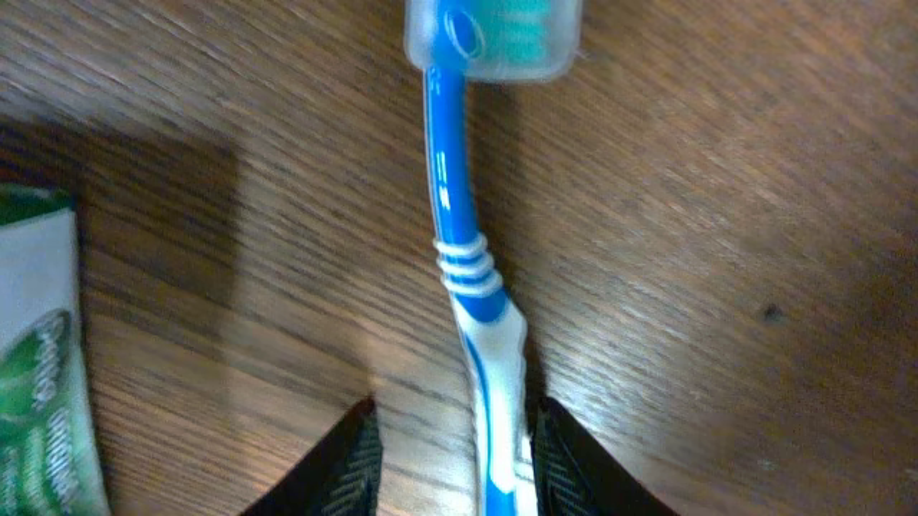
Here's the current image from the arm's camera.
Lining the jaws up with the blue-and-white toothbrush at (485, 40) requires a translation of 5 mm to the right and 71 mm up.
I need to move sideways to line up with the green Dettol soap box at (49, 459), and the move is 69 mm to the left.
